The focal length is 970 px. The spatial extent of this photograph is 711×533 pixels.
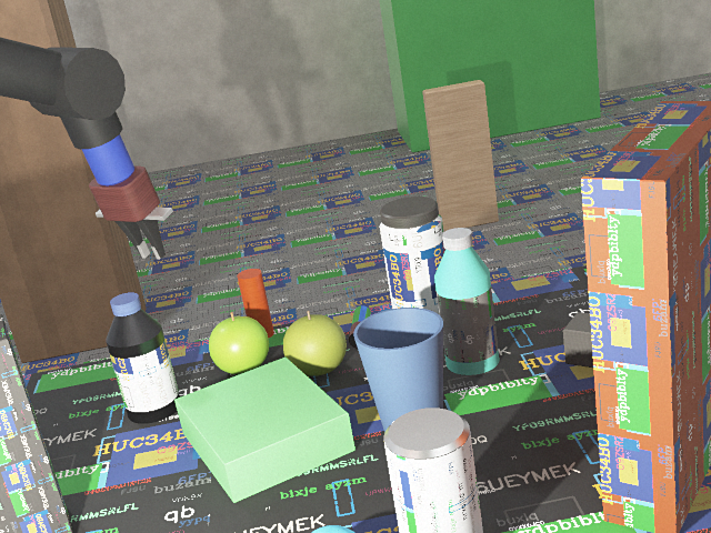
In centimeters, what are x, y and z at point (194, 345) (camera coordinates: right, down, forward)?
(-20.0, 9.9, 121.0)

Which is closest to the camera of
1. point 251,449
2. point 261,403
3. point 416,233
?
point 251,449

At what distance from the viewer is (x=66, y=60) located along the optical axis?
3.511 feet

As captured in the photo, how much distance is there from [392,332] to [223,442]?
0.652 ft

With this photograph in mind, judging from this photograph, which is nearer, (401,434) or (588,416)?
(401,434)

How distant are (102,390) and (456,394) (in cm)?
42.1

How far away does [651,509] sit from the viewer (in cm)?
76.5

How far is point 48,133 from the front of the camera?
7.951 ft

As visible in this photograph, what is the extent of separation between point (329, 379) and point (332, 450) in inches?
6.22

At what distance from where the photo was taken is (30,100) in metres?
1.075

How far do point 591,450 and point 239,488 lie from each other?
12.76 inches

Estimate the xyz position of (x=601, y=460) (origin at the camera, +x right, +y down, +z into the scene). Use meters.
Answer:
(0.195, 0.154, 0.771)

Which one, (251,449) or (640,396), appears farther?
(251,449)

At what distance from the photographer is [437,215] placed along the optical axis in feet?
3.632

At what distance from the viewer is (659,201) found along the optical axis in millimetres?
655

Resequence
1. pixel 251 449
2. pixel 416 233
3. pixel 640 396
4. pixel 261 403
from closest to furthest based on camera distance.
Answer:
1. pixel 640 396
2. pixel 251 449
3. pixel 261 403
4. pixel 416 233

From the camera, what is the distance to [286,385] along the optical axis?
99.4 cm

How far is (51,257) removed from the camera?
2544mm

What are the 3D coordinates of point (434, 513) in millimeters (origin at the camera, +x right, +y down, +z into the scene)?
(60, 186, 732)

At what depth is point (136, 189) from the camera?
1171 mm

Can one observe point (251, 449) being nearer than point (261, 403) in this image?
Yes

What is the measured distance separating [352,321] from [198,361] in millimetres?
192

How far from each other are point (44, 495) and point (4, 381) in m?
0.117
